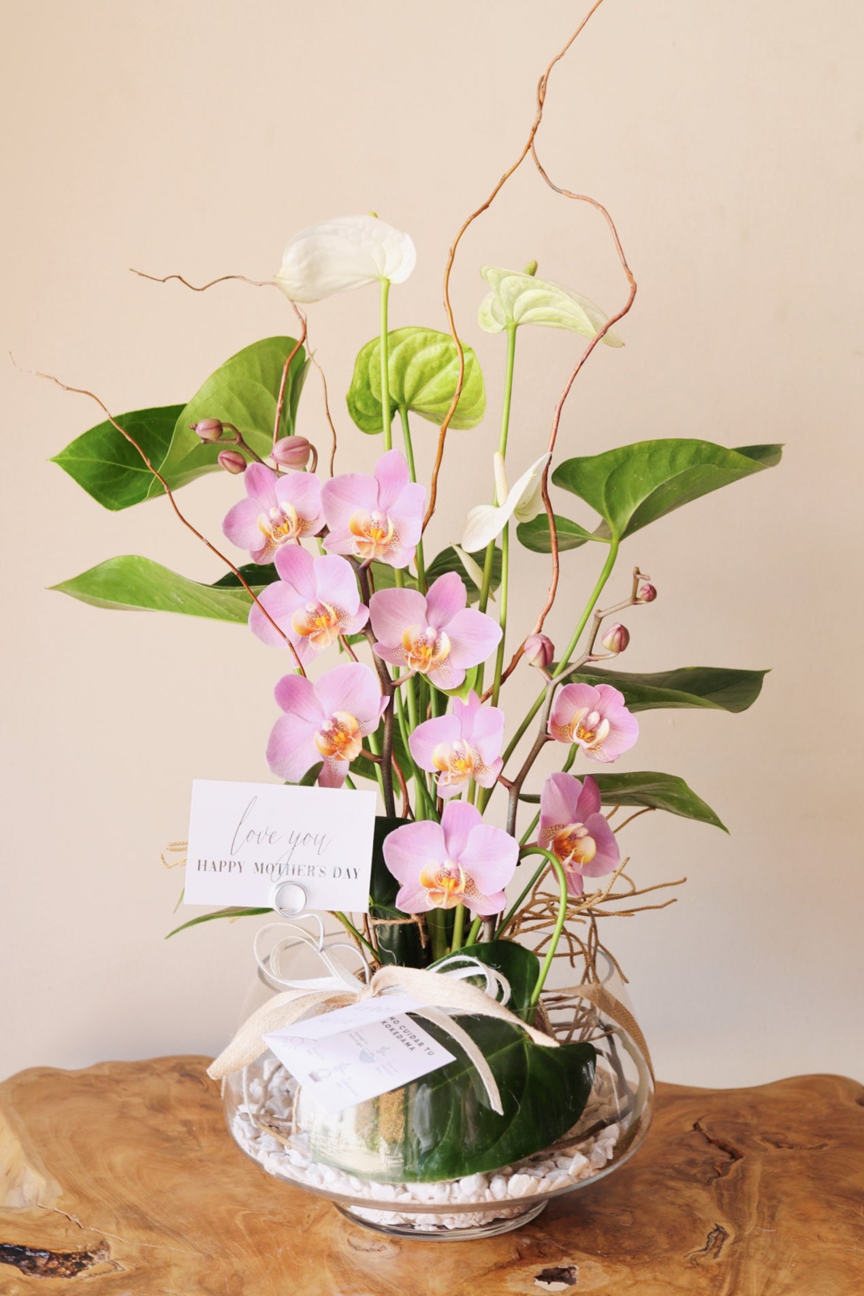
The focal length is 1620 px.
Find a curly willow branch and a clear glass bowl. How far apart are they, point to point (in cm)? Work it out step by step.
Curly willow branch: pixel (173, 506), depth ≈ 83.0 cm
Clear glass bowl: pixel (469, 1195), depth ≈ 82.0 cm
Gap across the image ≈ 38.1 cm
Depth gap = 83.0 − 82.0 = 1.0 cm
Distance = √(gap across the image² + depth gap²) = √(38.1² + 1.0²) = 38.1 cm
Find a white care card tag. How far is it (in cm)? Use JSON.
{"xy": [358, 1051], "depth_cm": 80.7}
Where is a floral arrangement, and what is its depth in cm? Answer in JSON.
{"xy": [437, 641], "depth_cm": 80.9}
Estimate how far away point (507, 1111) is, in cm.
79.7
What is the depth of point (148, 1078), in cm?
114.5
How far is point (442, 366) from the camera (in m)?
0.910
